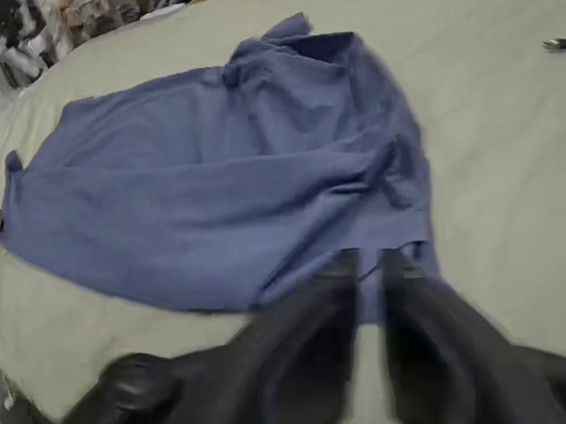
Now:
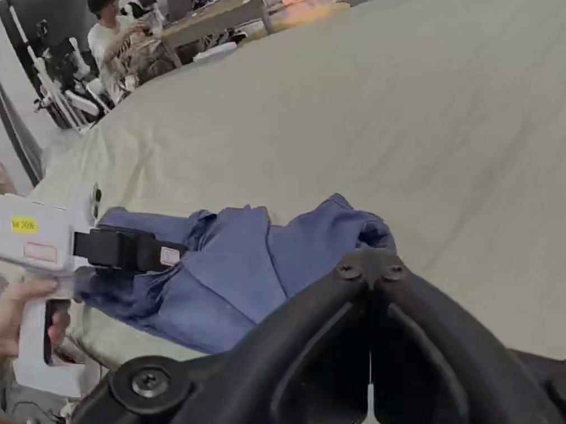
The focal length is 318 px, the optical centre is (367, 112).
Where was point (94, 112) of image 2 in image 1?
[33, 74]
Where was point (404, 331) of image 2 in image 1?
on the gripper
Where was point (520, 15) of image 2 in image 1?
[489, 1]
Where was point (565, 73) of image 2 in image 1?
[540, 76]
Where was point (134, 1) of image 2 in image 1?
out of view
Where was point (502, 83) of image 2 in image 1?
[463, 78]
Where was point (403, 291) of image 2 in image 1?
on the gripper
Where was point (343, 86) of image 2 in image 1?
hidden
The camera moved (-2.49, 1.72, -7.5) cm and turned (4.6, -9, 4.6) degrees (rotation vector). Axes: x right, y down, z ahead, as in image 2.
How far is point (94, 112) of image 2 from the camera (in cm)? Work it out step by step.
Match in image 1: (33, 74)
Lens distortion: too large to triangulate
Depth by eye ≈ 229.9 cm
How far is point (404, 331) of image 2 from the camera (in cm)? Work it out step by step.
Match in image 1: it moves with the camera, so can't triangulate
Depth by eye ≈ 7.1 cm
